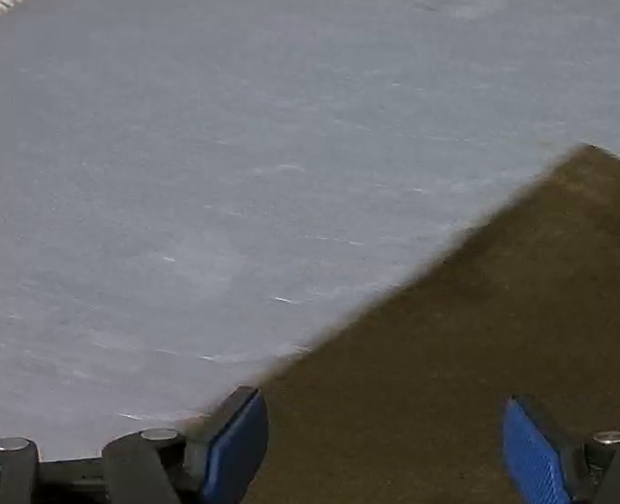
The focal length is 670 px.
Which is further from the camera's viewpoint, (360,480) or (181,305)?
(181,305)

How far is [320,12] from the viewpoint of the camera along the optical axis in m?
0.644

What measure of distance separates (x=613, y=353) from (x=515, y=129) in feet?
0.668

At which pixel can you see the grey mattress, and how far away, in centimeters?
(304, 92), 53.3 centimeters

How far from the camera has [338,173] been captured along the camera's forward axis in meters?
0.439

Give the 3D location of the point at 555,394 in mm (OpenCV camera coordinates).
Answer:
(93, 55, 245)

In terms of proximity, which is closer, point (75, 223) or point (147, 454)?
point (147, 454)

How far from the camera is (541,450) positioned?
0.099 m

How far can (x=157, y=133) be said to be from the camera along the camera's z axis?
22.50 inches

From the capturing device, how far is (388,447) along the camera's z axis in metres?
0.260

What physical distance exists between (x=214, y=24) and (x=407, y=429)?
581 millimetres

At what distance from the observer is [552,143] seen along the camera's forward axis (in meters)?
0.388

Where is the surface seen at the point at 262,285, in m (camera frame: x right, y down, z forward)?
(-0.027, 0.019, 0.386)

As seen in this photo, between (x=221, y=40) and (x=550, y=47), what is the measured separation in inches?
13.69

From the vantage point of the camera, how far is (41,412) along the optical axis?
374mm

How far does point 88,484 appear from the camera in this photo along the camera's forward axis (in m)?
0.089

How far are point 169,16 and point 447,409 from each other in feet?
2.240

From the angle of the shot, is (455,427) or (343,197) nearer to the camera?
(455,427)
